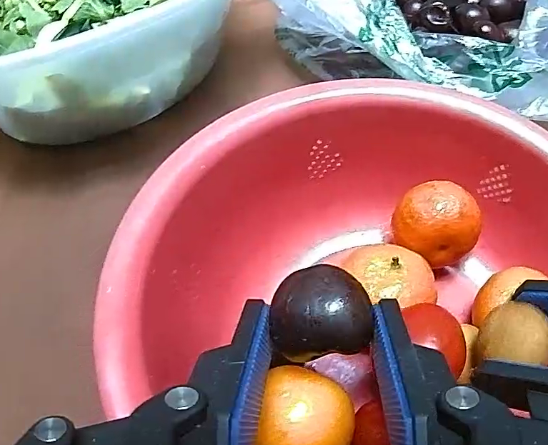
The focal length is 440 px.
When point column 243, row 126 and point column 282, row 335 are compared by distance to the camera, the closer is point column 282, row 335.
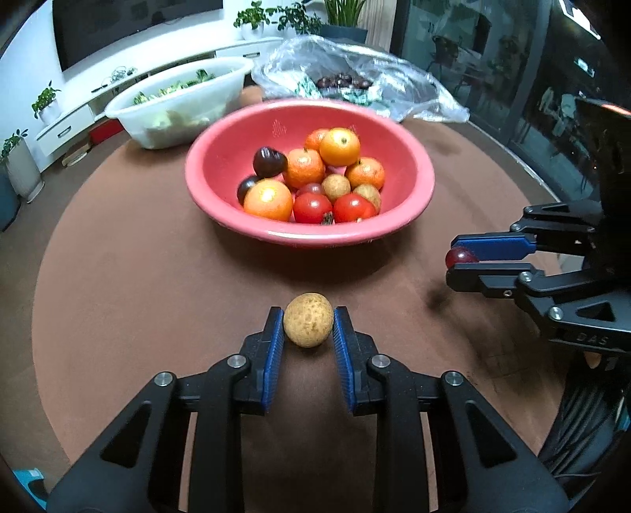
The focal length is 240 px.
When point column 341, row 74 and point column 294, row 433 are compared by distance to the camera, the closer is point column 294, row 433.
